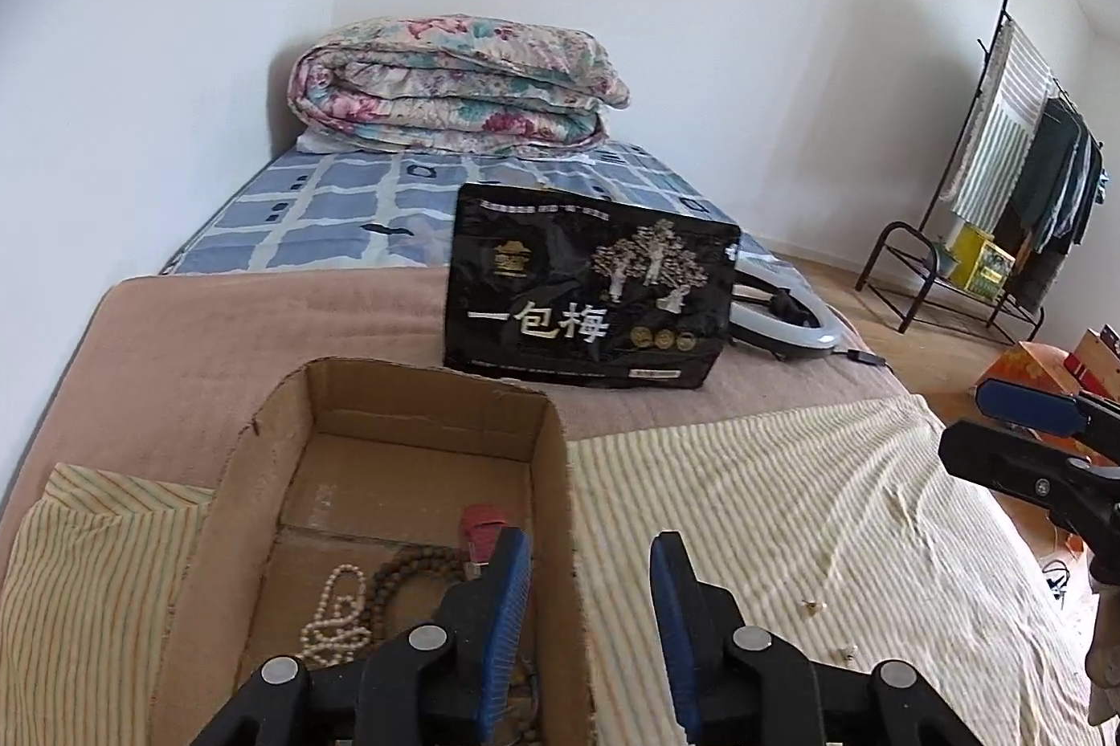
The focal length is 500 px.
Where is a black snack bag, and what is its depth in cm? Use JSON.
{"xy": [565, 287], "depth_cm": 37.7}
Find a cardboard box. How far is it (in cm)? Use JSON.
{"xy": [359, 461], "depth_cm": 29.5}
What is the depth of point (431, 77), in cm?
81.5
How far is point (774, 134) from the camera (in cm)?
155.5
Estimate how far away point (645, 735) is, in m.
0.216
